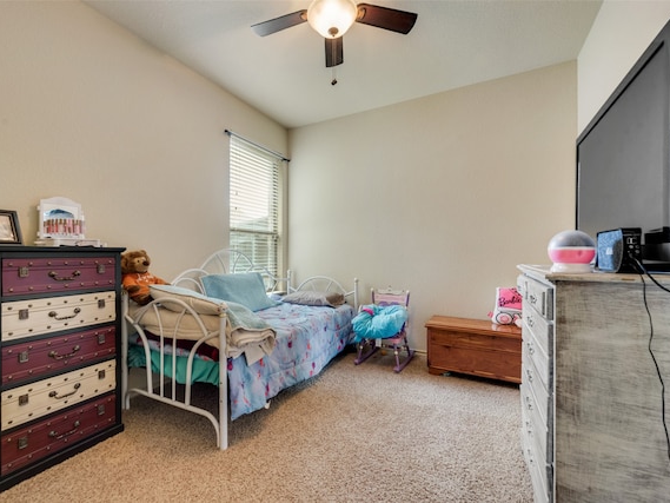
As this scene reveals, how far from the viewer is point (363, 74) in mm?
2777

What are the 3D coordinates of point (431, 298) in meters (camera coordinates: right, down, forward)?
(0.98, 0.48, 3.20)

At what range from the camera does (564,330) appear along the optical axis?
0.97 meters

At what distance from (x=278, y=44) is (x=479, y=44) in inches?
60.4

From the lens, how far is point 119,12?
2017 mm

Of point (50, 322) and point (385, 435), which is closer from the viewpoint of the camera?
point (50, 322)

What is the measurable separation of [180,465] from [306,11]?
2.54 m

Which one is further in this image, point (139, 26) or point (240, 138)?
point (240, 138)

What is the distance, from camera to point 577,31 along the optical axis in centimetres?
228

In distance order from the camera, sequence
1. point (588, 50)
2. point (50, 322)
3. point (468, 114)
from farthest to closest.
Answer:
point (468, 114) → point (588, 50) → point (50, 322)

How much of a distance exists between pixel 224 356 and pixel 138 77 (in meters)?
2.15

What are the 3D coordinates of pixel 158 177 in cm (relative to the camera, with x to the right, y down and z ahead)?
(-141, -59, 243)

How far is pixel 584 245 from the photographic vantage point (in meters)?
1.05

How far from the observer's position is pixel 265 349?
1889 millimetres

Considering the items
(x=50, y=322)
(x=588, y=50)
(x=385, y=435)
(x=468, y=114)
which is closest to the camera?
(x=50, y=322)

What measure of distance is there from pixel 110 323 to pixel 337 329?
1817mm

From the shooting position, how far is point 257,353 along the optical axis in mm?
1858

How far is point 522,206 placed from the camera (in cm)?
286

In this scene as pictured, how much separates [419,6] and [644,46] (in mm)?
1205

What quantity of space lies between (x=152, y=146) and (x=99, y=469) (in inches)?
82.8

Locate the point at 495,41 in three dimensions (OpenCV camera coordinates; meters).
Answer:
(1.20, -1.58, 2.38)

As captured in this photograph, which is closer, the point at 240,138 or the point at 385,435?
the point at 385,435

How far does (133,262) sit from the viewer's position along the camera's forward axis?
202cm
